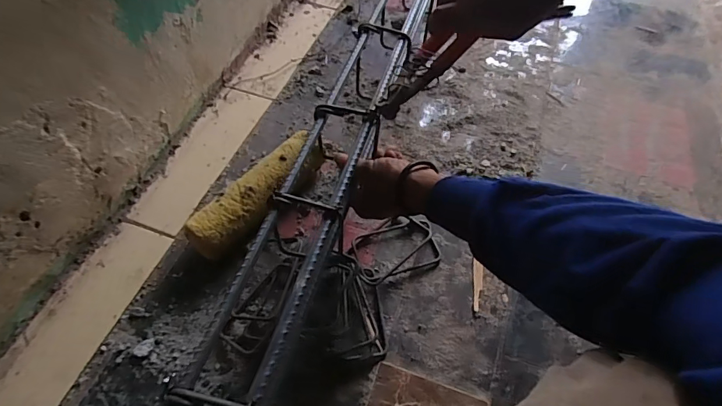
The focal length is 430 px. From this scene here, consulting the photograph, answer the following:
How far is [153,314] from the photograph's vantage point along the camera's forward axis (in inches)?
21.64

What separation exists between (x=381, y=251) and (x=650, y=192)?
455 millimetres

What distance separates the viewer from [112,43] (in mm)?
531

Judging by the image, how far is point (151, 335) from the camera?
534 millimetres

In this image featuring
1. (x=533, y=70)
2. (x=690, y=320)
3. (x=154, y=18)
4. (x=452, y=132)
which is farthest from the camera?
(x=533, y=70)

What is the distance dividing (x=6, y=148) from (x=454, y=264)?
534 mm

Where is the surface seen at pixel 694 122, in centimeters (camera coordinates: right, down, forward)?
(61.1, -14.8, 79.1)

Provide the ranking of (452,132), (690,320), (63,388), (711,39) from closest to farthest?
(690,320) → (63,388) → (452,132) → (711,39)

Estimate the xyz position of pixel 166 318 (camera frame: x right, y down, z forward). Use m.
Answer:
(-0.247, 0.146, 0.547)

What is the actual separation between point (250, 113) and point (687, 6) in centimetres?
106.0

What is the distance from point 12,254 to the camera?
19.22 inches

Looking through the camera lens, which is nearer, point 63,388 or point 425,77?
point 425,77

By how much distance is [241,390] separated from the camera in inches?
19.57

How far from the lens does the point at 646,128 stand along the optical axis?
30.60 inches

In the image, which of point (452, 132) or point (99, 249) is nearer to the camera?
point (99, 249)

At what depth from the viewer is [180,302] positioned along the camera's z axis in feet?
1.831

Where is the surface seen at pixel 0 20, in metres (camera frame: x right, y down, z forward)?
(-0.344, -0.174, 0.412)

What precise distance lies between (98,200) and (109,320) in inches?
6.36

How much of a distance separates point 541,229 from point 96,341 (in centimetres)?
52.4

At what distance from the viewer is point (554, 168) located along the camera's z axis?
2.311 ft

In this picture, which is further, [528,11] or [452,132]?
[452,132]

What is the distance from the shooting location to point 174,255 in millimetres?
595
